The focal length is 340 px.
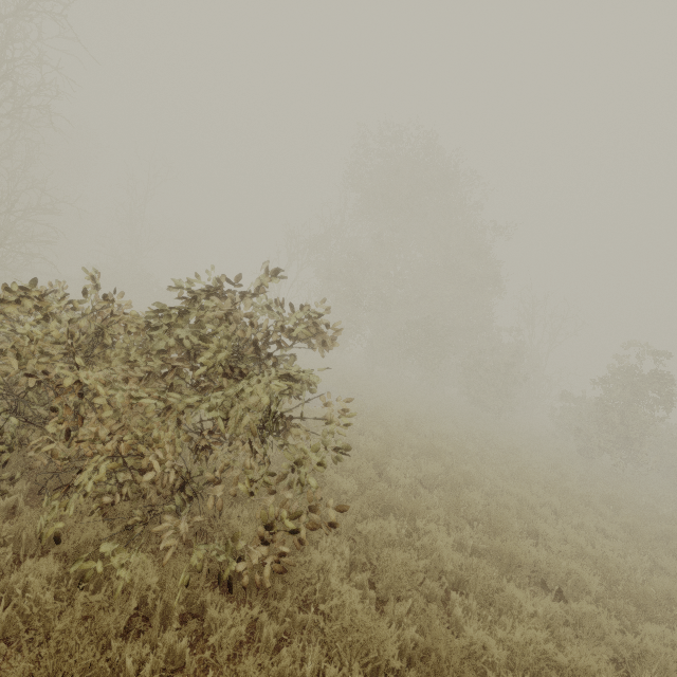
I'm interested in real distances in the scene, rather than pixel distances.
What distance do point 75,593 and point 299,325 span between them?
3520mm

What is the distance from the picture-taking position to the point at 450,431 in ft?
48.3

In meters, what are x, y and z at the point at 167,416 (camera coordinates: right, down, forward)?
(-2.15, 0.98, 4.25)

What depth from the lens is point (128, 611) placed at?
3234 millimetres

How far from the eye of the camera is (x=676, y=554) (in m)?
8.27

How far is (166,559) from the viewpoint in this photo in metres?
3.24

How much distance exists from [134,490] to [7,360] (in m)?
1.95

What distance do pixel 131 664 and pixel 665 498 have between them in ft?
59.8

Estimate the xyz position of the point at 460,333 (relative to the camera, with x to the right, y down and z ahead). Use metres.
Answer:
(9.46, -0.37, 26.20)

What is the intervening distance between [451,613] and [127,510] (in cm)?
445

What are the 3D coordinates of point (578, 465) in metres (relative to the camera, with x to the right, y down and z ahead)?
(10.56, 5.62, 14.91)

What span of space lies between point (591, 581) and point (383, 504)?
3519mm

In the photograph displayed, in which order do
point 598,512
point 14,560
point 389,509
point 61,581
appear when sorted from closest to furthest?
point 61,581, point 14,560, point 389,509, point 598,512

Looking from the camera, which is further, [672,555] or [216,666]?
[672,555]

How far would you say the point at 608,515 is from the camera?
967 centimetres

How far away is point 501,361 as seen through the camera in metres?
21.2

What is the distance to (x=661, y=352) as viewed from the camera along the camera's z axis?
51.9ft

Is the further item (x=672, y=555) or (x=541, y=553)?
(x=672, y=555)

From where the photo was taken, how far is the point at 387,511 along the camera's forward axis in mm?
6656

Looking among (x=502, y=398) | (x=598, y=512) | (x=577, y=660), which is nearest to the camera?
(x=577, y=660)

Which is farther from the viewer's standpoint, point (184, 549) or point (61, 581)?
point (184, 549)
